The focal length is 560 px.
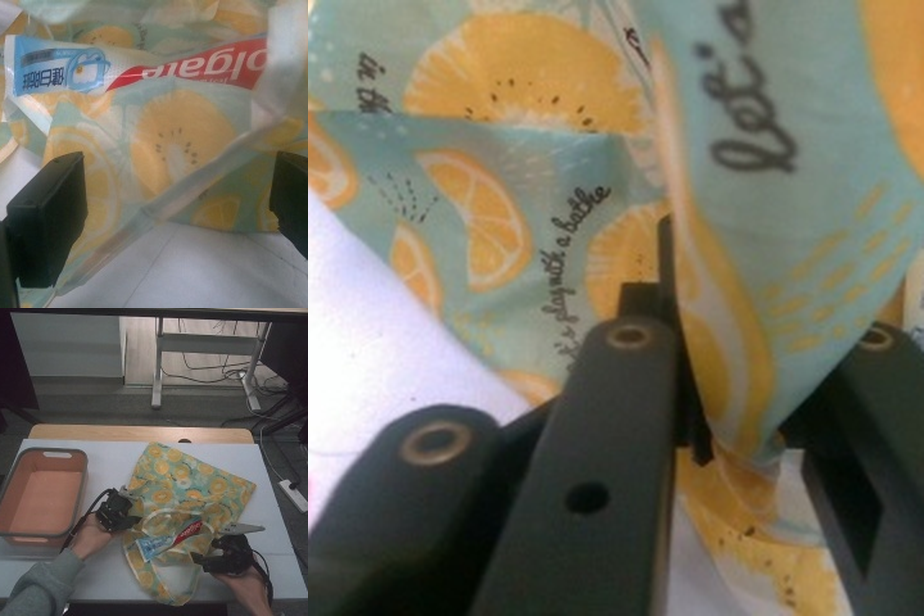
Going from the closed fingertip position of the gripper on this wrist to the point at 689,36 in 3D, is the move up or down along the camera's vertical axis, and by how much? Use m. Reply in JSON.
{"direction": "up", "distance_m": 0.020}

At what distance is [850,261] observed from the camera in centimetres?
6.0

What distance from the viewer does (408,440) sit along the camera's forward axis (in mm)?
67

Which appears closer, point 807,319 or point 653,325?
point 807,319

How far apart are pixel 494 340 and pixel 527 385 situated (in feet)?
0.043

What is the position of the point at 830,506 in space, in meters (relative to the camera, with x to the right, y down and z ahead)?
(0.031, 0.029, 0.078)

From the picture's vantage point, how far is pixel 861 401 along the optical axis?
6.5cm

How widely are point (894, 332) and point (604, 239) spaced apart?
67mm

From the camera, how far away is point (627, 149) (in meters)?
0.125

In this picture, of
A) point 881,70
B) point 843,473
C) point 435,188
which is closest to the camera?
point 881,70

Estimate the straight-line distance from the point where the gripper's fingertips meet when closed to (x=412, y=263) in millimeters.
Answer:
69

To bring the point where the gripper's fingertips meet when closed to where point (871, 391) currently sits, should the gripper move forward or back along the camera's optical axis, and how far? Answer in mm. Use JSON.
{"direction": "back", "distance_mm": 40}

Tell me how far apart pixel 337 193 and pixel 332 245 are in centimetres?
2.2

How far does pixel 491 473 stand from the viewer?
0.205 ft

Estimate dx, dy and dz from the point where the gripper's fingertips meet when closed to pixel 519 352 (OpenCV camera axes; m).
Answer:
(-0.039, 0.015, 0.024)

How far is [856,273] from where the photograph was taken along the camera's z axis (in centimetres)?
6.1

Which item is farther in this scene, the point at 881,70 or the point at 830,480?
the point at 830,480

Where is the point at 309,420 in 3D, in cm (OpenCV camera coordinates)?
(-7.0, 2.6, 13.6)

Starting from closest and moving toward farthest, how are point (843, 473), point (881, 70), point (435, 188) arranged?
1. point (881, 70)
2. point (843, 473)
3. point (435, 188)

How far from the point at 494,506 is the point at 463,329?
0.243ft

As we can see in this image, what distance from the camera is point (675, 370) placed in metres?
0.076

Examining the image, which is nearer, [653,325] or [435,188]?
[653,325]

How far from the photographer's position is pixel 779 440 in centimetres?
8.6

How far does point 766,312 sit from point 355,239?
11.9 cm

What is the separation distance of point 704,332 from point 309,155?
10.3cm

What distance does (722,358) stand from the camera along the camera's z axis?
0.075m

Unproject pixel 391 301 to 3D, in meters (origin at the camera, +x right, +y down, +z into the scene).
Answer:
(-0.054, -0.002, 0.144)
